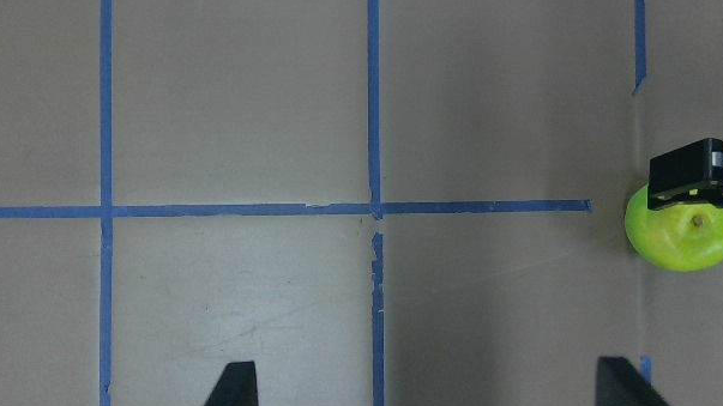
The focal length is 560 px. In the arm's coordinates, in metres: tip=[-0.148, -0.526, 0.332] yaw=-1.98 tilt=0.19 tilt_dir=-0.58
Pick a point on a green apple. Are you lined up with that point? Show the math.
Green apple: pixel (681, 236)
Where the gripper would land: (385, 264)
Error right in the image ≈ 0.231 m
Error up in the image ≈ 0.023 m
Image right, in the arm's axes = (cos(yaw), sin(yaw)) = (cos(-1.98), sin(-1.98)) = (-0.398, -0.917)
Image up, in the arm's axes = (-sin(yaw), cos(yaw)) = (0.917, -0.398)
Move = error right × image right + error up × image up = 0.231 × (-0.398, -0.917) + 0.023 × (0.917, -0.398) = (-0.071, -0.221) m
Goal = tip + move = (-0.148, -0.526) + (-0.071, -0.221) = (-0.219, -0.747) m
Distance to move = √((-0.071)² + (-0.221)²) = 0.232 m
Lined up (within 0.02 m)? 0.232 ≥ 0.02, so no
